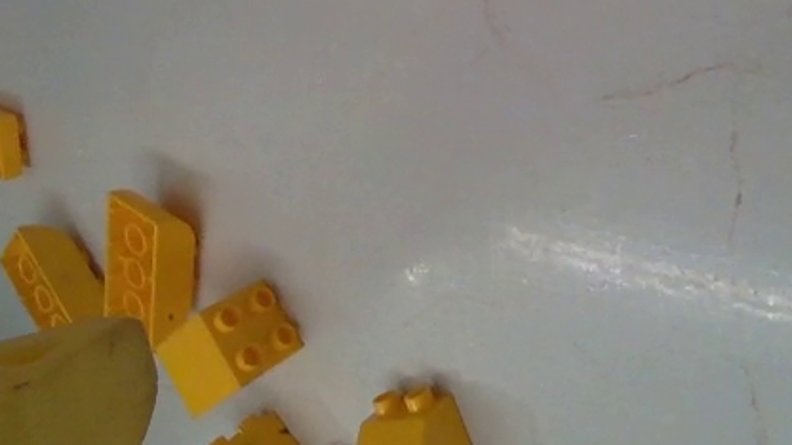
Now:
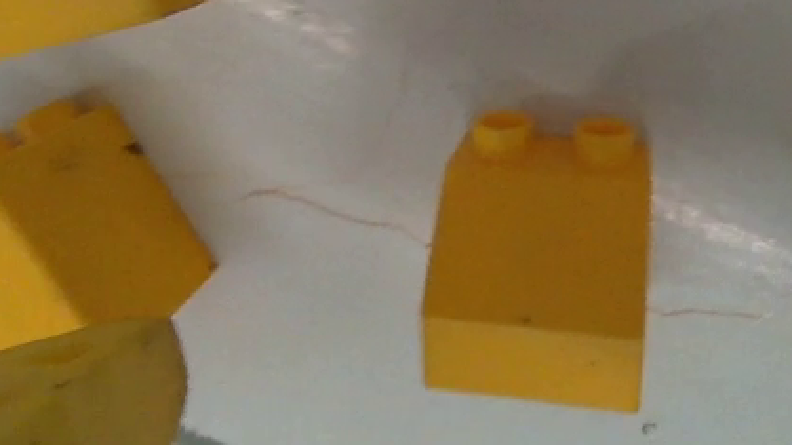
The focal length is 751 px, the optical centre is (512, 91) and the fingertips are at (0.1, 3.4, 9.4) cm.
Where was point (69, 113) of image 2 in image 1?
[255, 419]
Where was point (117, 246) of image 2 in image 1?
out of view
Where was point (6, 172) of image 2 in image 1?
out of view
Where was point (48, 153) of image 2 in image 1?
[242, 441]
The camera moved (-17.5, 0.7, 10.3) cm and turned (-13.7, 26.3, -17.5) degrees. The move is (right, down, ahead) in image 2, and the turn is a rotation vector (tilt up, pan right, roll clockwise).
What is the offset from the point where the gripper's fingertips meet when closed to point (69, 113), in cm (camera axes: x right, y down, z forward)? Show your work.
Match in image 1: (255, 419)
Lens distortion: small
Without the rotation = (255, 419) rotated by (13.7, -26.3, 17.5) degrees = (-295, 122)
Disparity in x = -295 - 69 = -364 px
Pixels from centre = -295 - 512 = -807 px
Depth = (focal length * move right - pixels from centre * move ahead) / disparity = (751 * (-17.5) - (-807) * 10.3) / (-364) = (-13142.5 - (-8312.1)) / (-364) = -4830.4 / (-364) = 13.3 cm
Right of the camera = (x - centre x) * depth / focal length = (69 - 512) * 13.3 / 751 = -7.8 cm
Down from the camera = (y - centre y) * depth / focal length = (113 - 91) * 13.3 / 751 = 0.4 cm
From the fingertips = (right, down, depth) - fingertips = (-7.8, 0.4, 13.3) - (0.1, 3.4, 9.4) = (-7.9, -3.0, 3.9) cm
Between the fingers? no
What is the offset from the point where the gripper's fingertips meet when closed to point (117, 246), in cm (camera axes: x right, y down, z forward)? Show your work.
Match in image 1: out of view, so can't triangulate
Depth ≈ 12.6 cm
Right of the camera = (x - centre x) * depth / focal length = (117 - 512) * 12.6 / 751 = -6.6 cm
Down from the camera = (y - centre y) * depth / focal length = (246 - 91) * 12.6 / 751 = 2.6 cm
From the fingertips = (right, down, depth) - fingertips = (-6.6, 2.6, 12.6) - (0.1, 3.4, 9.4) = (-6.7, -0.8, 3.2) cm
Between the fingers? no
